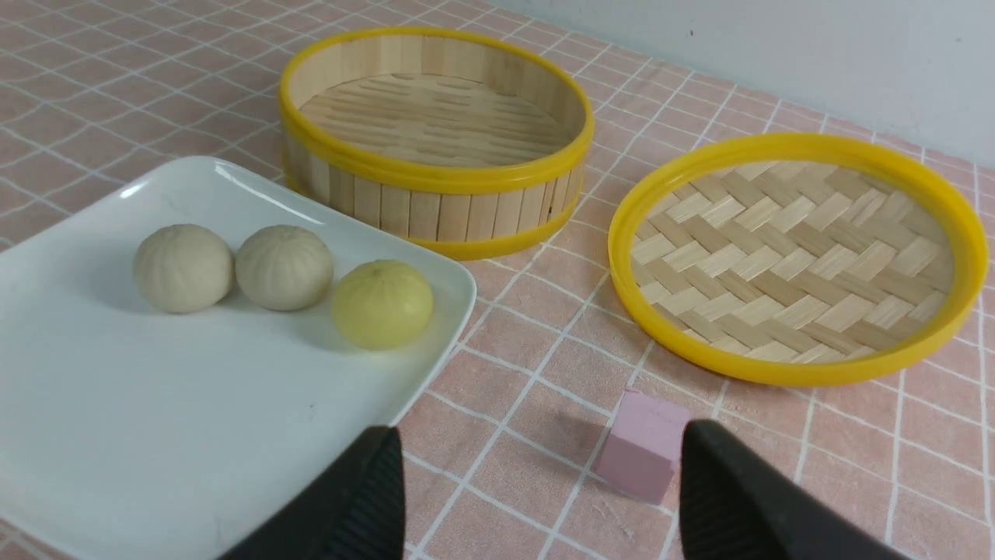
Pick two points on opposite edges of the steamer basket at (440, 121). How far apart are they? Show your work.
Real size ≈ 22.2 cm
Edge pixels: (282, 76), (580, 188)
Size in the image = √((580 − 282)² + (188 − 76)²) = 318 px
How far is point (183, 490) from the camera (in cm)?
31.4
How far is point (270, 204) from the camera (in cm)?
46.4
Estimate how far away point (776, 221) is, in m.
0.499
